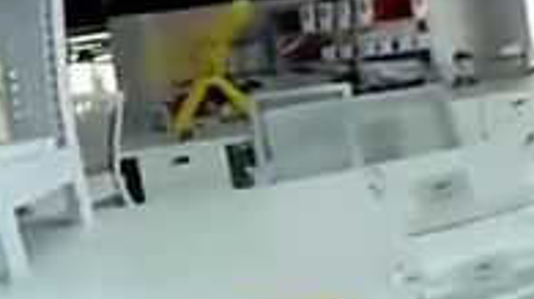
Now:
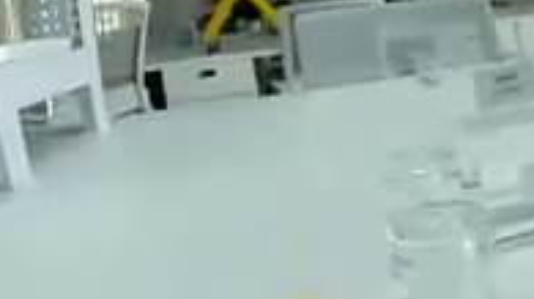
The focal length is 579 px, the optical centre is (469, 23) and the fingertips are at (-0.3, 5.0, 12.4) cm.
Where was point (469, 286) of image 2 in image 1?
out of view
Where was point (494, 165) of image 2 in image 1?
[431, 261]
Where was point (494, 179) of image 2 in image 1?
[432, 273]
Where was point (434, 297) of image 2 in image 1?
out of view
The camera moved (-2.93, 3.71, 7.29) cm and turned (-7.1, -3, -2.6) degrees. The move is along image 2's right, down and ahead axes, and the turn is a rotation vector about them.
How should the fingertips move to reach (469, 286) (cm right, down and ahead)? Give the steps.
Same point in image 1: out of view, so can't triangulate
Depth by eye ≈ 18.1 cm
Right of the camera ≈ 0.0 cm
Down from the camera ≈ 8.8 cm
Offset = (right, down, depth) − fingertips = (0.0, 8.8, 18.1) − (-0.3, 5.0, 12.4) = (0.3, 3.8, 5.7) cm
Would the fingertips close on that exact spot? no
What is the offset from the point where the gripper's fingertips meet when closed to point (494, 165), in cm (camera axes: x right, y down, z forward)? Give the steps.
Same point in image 1: (431, 261)
Lens distortion: too large to triangulate
Depth by eye ≈ 38.1 cm
Right of the camera ≈ 1.6 cm
Down from the camera ≈ 9.5 cm
Offset = (right, down, depth) − fingertips = (1.6, 9.5, 38.1) − (-0.3, 5.0, 12.4) = (1.9, 4.5, 25.7) cm
Would the fingertips close on that exact spot? no
